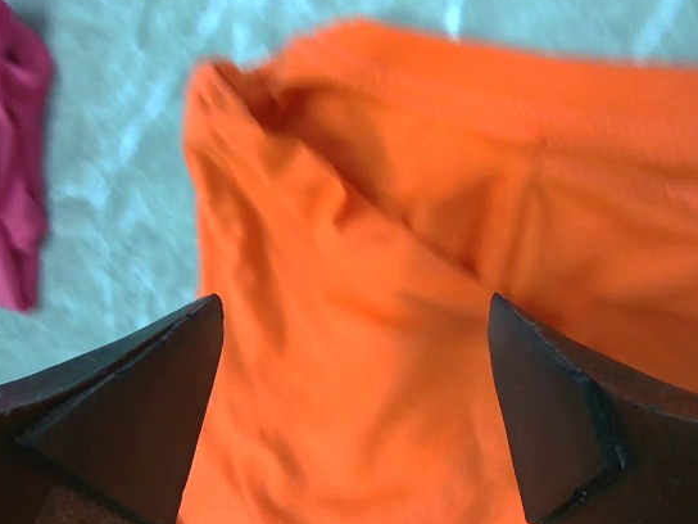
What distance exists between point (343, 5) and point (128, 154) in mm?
163

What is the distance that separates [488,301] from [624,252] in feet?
0.149

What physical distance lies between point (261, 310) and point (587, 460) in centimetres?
17.2

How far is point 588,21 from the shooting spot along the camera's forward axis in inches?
6.51

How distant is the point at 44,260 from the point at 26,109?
10.3cm

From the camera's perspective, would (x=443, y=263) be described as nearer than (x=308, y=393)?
Yes

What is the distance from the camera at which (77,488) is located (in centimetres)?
7.9

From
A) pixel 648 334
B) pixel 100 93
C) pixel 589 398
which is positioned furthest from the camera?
pixel 100 93

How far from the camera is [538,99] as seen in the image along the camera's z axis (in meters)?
0.170

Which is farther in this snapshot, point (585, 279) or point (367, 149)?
point (367, 149)

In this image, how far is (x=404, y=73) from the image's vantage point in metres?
0.195

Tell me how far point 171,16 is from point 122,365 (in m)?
0.245

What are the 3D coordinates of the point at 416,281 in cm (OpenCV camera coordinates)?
(2.4, 0.7, 17.9)

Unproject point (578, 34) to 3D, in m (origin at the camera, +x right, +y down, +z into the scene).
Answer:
(0.079, -0.079, 0.168)

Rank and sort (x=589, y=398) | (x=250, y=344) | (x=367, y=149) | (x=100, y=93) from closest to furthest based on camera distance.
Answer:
(x=589, y=398) < (x=367, y=149) < (x=250, y=344) < (x=100, y=93)

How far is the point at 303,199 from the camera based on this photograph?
20.5 cm

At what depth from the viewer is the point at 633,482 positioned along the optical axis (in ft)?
0.211

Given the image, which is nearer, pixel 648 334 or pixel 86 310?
pixel 648 334

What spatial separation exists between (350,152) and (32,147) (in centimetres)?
25.6

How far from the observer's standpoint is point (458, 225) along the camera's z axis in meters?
0.181

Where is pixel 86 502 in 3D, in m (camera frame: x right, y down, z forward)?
(-0.041, 0.038, 0.082)

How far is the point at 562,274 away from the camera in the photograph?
0.536 ft

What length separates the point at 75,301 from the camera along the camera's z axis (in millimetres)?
345
